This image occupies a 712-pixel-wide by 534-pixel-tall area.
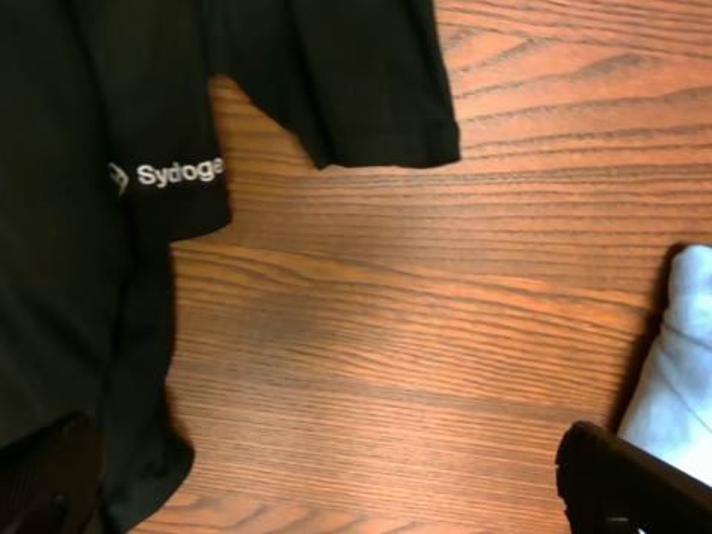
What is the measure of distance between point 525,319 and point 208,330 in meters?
0.177

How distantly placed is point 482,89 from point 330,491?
0.246 m

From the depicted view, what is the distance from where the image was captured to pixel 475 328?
27.2 cm

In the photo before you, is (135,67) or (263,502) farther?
(263,502)

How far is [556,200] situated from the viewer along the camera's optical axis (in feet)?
0.839

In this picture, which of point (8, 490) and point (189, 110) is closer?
point (8, 490)

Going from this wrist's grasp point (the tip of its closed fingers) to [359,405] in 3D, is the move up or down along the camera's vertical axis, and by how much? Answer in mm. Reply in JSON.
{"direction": "down", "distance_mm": 47}

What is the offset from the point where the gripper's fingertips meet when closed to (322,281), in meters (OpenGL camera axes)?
(-0.013, 0.026, -0.168)

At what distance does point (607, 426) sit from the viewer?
289mm

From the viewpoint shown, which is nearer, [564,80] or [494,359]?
[564,80]

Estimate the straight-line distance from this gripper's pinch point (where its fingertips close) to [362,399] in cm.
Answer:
19.1

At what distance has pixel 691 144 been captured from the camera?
0.822 feet

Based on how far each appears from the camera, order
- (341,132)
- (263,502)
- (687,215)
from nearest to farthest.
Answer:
(341,132)
(687,215)
(263,502)

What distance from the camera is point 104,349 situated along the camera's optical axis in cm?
23.7

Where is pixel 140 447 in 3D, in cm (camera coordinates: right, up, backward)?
(-11.9, -9.9, -25.8)

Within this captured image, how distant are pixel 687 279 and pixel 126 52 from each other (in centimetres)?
29.2

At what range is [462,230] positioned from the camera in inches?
10.16

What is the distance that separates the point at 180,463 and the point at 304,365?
9.4cm

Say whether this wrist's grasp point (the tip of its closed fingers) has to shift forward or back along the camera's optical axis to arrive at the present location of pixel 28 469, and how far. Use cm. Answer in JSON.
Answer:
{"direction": "back", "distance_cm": 2.4}

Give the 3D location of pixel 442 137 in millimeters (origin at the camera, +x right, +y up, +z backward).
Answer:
(42, 63, -236)

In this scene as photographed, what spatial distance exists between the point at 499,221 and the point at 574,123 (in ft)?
0.198

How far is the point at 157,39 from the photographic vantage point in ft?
0.692

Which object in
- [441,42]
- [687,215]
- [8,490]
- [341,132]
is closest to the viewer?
[8,490]

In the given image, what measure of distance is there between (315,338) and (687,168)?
214mm

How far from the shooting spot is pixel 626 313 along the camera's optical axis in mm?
272

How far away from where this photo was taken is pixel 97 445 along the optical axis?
0.306 ft

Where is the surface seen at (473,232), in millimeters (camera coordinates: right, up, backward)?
(62, 18, -259)
